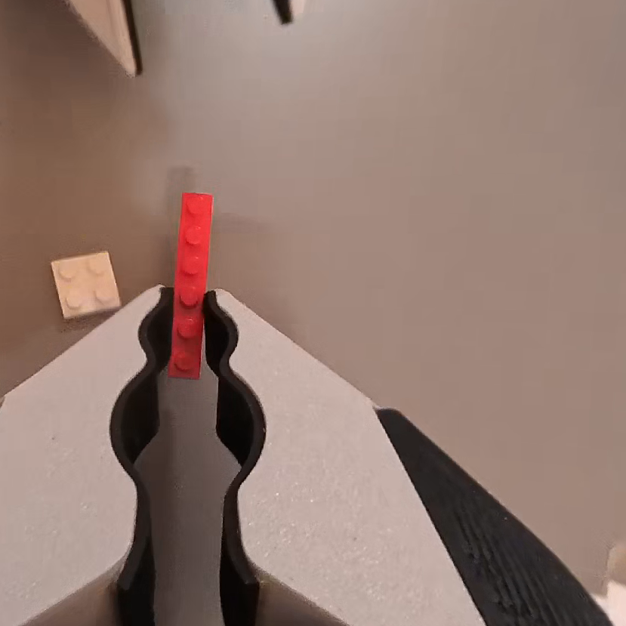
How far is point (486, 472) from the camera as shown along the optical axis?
0.19 m

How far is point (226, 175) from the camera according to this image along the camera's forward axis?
18.5cm

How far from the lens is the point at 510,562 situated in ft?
0.25

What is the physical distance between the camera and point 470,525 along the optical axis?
8.0 centimetres

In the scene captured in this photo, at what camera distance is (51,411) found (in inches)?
3.47

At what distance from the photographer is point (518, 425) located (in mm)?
201

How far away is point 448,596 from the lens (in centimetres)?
7.1
